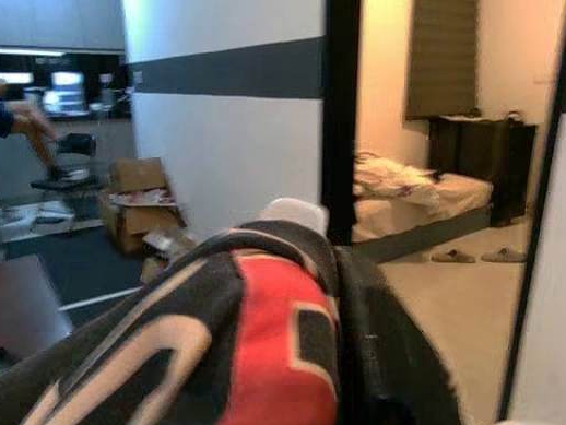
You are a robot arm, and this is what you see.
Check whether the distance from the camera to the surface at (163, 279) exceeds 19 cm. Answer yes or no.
No.
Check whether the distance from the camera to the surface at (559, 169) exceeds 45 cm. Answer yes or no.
Yes.
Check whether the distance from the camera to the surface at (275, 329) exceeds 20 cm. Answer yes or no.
No.
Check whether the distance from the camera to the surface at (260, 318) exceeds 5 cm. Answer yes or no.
Yes.
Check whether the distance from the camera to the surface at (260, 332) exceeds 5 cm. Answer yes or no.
Yes.
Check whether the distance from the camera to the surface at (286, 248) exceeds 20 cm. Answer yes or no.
No.
